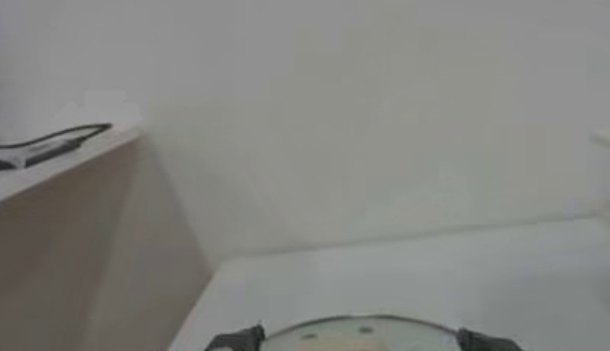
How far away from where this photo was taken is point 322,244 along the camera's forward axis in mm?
712

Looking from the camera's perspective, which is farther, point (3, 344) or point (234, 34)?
point (3, 344)

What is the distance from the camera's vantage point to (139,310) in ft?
2.557

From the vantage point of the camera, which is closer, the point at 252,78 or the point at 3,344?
the point at 252,78

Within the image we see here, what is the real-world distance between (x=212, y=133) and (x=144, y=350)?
1.227 feet

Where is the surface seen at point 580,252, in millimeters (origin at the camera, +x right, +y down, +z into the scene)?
(323, 89, 558)

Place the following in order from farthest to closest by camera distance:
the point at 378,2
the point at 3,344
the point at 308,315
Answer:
the point at 3,344 > the point at 378,2 > the point at 308,315

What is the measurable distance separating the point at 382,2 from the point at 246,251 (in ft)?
1.253

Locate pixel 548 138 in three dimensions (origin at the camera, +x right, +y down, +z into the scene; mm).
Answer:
(317, -49, 634)

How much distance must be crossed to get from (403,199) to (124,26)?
0.422 meters

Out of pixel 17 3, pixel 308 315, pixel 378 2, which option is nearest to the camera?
pixel 308 315

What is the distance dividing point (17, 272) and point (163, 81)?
0.384 metres

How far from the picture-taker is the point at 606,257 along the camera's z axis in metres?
0.535

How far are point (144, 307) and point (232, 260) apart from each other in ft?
0.582

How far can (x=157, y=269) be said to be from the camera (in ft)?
2.482

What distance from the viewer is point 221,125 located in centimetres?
68.5

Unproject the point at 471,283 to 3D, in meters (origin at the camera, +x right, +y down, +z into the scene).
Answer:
(0.185, 0.119, 0.536)

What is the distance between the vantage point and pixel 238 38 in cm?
65.1

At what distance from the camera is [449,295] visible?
51.9 centimetres

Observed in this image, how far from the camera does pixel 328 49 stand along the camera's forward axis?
640mm

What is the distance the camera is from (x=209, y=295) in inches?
24.18

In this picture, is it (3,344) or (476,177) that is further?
(3,344)

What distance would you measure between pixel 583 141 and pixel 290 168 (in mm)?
387
